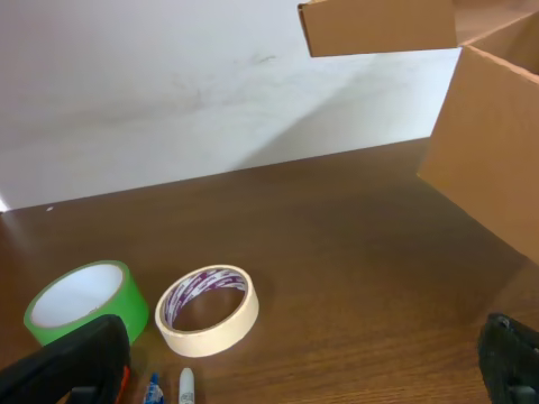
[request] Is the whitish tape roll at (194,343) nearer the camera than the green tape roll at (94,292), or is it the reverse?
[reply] the whitish tape roll
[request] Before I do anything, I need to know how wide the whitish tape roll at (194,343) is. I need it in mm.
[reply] 84 mm
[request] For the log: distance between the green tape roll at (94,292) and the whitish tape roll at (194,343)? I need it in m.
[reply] 0.137 m
